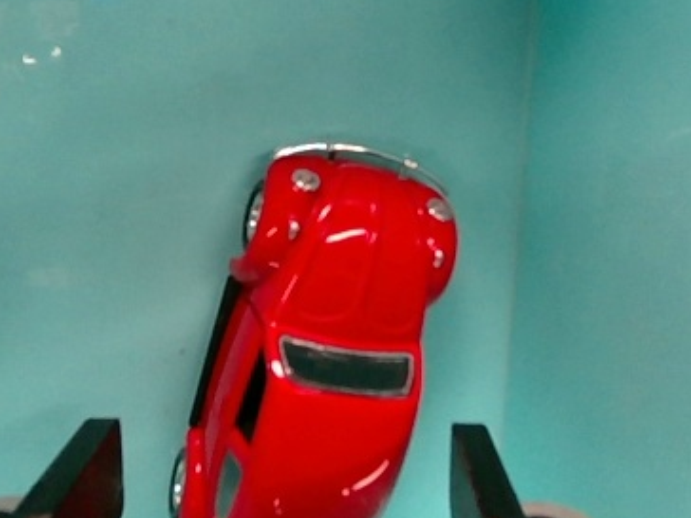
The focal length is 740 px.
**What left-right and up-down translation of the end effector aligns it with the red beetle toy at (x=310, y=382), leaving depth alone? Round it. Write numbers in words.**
Right zero centimetres and up two centimetres.

